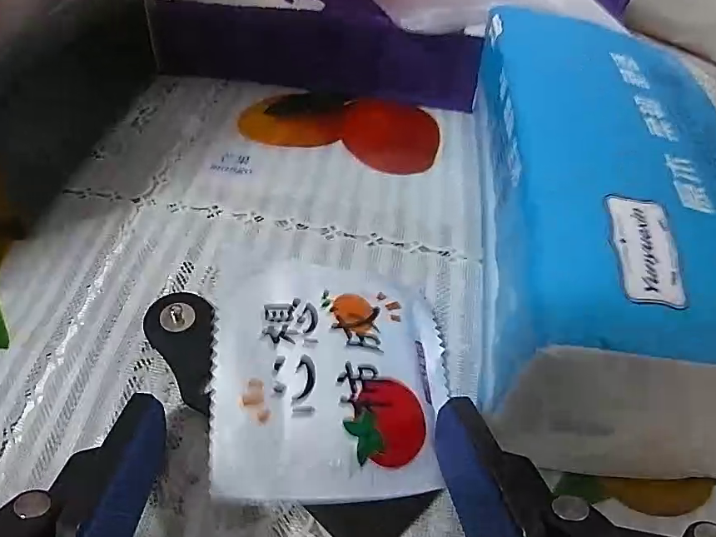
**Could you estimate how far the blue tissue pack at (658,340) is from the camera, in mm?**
Maybe 73 mm.

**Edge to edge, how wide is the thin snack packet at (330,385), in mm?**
It measures about 60 mm.

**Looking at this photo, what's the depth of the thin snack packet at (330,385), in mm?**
Close to 123 mm.

